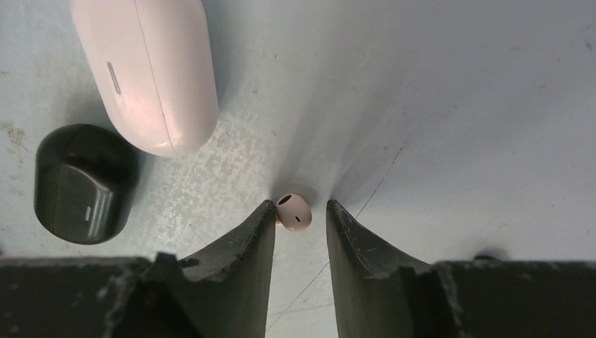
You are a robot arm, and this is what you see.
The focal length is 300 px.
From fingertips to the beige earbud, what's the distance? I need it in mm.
4 mm
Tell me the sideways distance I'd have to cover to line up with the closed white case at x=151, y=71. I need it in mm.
left 45 mm
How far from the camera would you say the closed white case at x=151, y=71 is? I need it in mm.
93 mm
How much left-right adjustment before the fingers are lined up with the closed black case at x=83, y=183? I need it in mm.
left 87 mm
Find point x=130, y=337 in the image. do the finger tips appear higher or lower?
higher
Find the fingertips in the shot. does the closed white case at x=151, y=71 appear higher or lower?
higher
